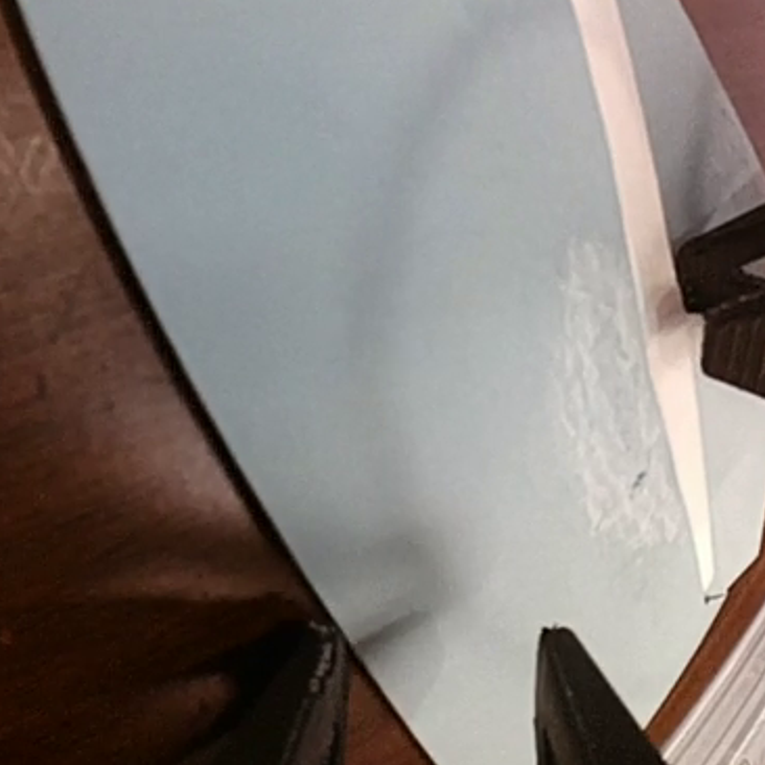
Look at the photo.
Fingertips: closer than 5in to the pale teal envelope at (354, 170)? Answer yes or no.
yes
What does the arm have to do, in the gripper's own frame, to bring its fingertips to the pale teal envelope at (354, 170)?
The fingertips will meet the pale teal envelope at (354, 170) after a gripper-frame move of 1.2cm to the left, 6.3cm up and 3.0cm forward.
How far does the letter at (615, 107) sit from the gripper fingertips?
The gap between the jaw tips and the letter at (615, 107) is about 11.0cm.
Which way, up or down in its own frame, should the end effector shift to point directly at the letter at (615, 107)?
For pointing at the letter at (615, 107), the required vertical shift in the tool frame is up.
